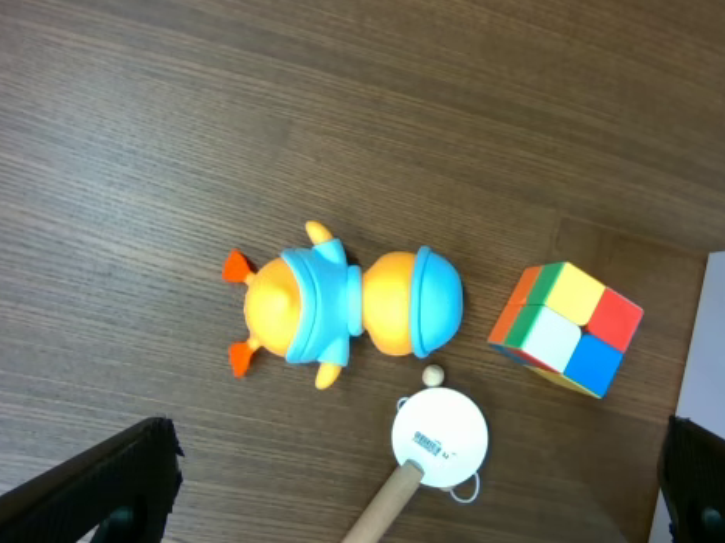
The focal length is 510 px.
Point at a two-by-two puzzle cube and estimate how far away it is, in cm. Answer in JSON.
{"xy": [567, 325], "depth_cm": 24.2}
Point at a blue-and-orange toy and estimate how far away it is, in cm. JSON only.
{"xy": [315, 301], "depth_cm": 22.2}
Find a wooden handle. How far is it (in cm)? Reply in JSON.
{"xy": [401, 486], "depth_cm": 25.5}
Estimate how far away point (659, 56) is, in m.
0.33
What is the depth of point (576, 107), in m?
0.31
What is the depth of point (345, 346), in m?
0.24
